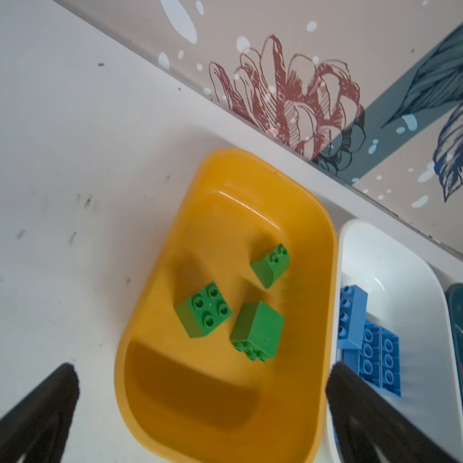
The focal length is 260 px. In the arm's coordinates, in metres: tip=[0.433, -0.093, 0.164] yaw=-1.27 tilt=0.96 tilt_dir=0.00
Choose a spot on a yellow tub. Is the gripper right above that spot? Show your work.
Yellow tub: at (208, 406)
Spot straight below the gripper: (130, 364)
Gap right in the image ~ 0.070 m
Gap up in the image ~ -0.032 m
Image right, in the arm's axes = (cos(yaw), sin(yaw)) = (cos(-1.27), sin(-1.27)) = (0.296, -0.955)
Image up, in the arm's axes = (-sin(yaw), cos(yaw)) = (0.955, 0.296)
Move = gap right * image right + gap up * image up = 0.070 * (0.296, -0.955) + (-0.032) * (0.955, 0.296) = (-0.010, -0.076) m
Target = tip + move = (0.433, -0.093) + (-0.010, -0.076) = (0.423, -0.169) m
Distance to move = sqrt((-0.010)**2 + (-0.076)**2) = 0.077 m
Lined up (within 0.02 m)? 0.077 >= 0.02, so no
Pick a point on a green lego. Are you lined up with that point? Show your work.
Green lego: at (257, 330)
Spot straight below the gripper: (130, 364)
Gap right in the image ~ 0.105 m
Gap up in the image ~ 0.025 m
Image right, in the arm's axes = (cos(yaw), sin(yaw)) = (cos(-1.27), sin(-1.27)) = (0.296, -0.955)
Image up, in the arm's axes = (-sin(yaw), cos(yaw)) = (0.955, 0.296)
Move = gap right * image right + gap up * image up = 0.105 * (0.296, -0.955) + 0.025 * (0.955, 0.296) = (0.055, -0.093) m
Target = tip + move = (0.433, -0.093) + (0.055, -0.093) = (0.488, -0.186) m
Distance to move = sqrt(0.055**2 + (-0.093)**2) = 0.108 m
Lined up (within 0.02 m)? 0.108 >= 0.02, so no
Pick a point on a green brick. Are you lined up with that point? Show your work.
Green brick: at (270, 266)
Spot straight below the gripper: (130, 364)
Gap right in the image ~ 0.129 m
Gap up in the image ~ 0.084 m
Image right, in the arm's axes = (cos(yaw), sin(yaw)) = (cos(-1.27), sin(-1.27)) = (0.296, -0.955)
Image up, in the arm's axes = (-sin(yaw), cos(yaw)) = (0.955, 0.296)
Move = gap right * image right + gap up * image up = 0.129 * (0.296, -0.955) + 0.084 * (0.955, 0.296) = (0.118, -0.098) m
Target = tip + move = (0.433, -0.093) + (0.118, -0.098) = (0.551, -0.191) m
Distance to move = sqrt(0.118**2 + (-0.098)**2) = 0.153 m
Lined up (within 0.02 m)? 0.153 >= 0.02, so no
